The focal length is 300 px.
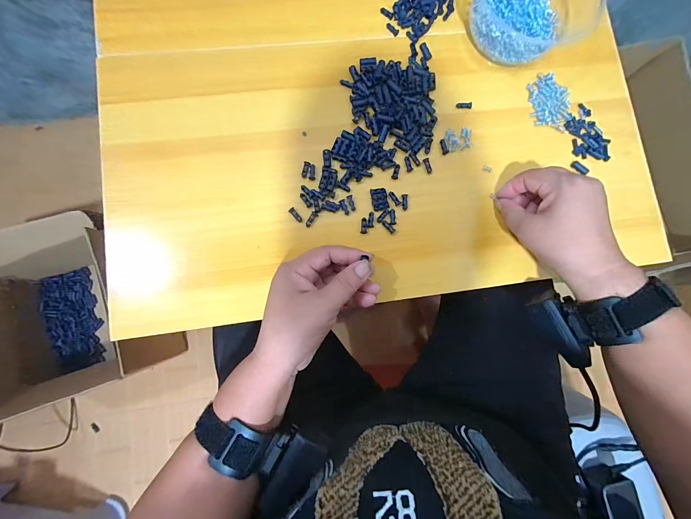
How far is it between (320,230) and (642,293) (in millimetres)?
269

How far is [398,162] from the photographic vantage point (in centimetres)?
32.9

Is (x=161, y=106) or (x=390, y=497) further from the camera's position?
(x=161, y=106)

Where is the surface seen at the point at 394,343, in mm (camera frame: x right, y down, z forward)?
(73, 125, 452)

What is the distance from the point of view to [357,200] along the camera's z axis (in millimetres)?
320

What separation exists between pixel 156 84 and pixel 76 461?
0.900 meters

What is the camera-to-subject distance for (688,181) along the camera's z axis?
2.204 feet

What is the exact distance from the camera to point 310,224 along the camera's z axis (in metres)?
0.316

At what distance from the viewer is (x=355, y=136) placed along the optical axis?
320 millimetres

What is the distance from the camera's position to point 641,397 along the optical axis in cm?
23.6

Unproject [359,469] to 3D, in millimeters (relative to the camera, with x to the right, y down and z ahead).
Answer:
(10, 154, 225)

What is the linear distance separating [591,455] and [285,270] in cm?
60.4

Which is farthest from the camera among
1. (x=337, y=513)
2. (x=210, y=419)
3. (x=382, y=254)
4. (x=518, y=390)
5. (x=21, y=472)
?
(x=21, y=472)

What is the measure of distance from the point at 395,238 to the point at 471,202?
0.308 feet

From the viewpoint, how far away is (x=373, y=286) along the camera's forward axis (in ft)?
0.908

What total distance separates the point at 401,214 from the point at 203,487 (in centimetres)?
28.8

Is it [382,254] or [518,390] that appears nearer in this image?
[382,254]

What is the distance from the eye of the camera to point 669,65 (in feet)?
2.129

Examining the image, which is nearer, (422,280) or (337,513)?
(337,513)

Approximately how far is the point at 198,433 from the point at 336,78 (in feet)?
1.196

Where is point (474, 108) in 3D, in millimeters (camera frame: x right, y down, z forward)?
(146, -171, 343)

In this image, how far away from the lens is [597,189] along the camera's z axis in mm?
258

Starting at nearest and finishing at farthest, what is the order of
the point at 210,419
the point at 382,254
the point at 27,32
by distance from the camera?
the point at 210,419
the point at 382,254
the point at 27,32
